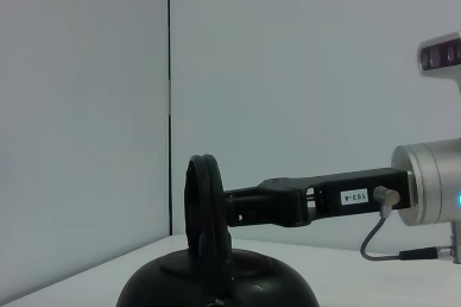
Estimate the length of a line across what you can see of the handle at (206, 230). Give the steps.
Physical size ~ 8.4 cm
Opposite edges: (196, 155), (216, 294)
Size in pixels = sqrt((216 - 196)**2 + (294 - 155)**2) = 140 px
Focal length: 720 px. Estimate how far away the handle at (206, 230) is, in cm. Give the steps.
Depth = focal length * physical size / size in pixels = 720 * 8.4 / 140 = 43.2 cm
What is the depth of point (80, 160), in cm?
77.6
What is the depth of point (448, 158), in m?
0.469
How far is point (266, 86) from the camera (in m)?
0.868
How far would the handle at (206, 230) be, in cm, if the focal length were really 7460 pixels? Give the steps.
Depth = focal length * physical size / size in pixels = 7460 * 8.4 / 140 = 447.6 cm
